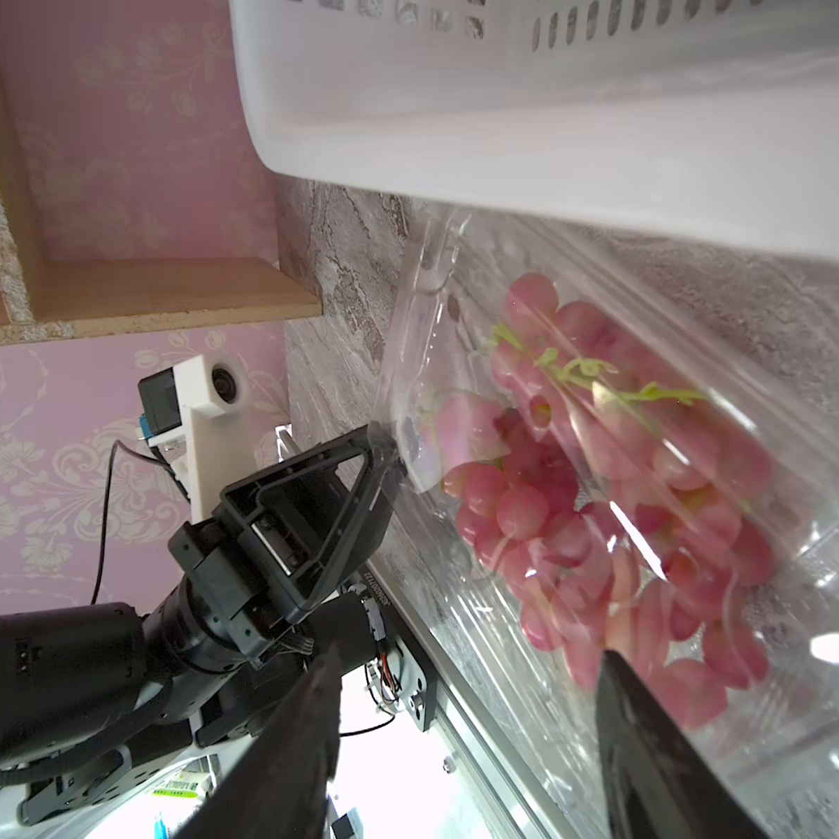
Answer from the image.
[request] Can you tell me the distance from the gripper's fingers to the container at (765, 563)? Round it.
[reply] 11 centimeters
